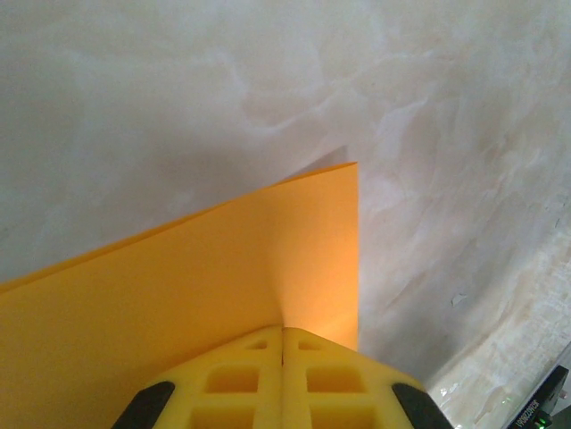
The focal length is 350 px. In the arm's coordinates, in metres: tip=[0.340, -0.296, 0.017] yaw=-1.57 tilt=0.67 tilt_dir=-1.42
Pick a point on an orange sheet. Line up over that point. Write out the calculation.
Orange sheet: pixel (102, 321)
Where the gripper would land: (279, 343)
Offset right in the picture ~ -0.040 m
Offset up in the picture ~ 0.025 m
Picture right, in the arm's axes = (cos(yaw), sin(yaw)) = (cos(-1.57), sin(-1.57)) = (0.001, -1.000)
Picture up, in the arm's axes = (-sin(yaw), cos(yaw)) = (1.000, 0.001)
Move = offset right * picture right + offset up * picture up = -0.040 * (0.001, -1.000) + 0.025 * (1.000, 0.001) = (0.025, 0.040) m
Goal = tip + move = (0.340, -0.296) + (0.025, 0.040) = (0.365, -0.256) m
Length of the move = sqrt(0.025**2 + 0.040**2) = 0.047 m
Lined up before moving (within 0.02 m)? 0.047 >= 0.02, so no
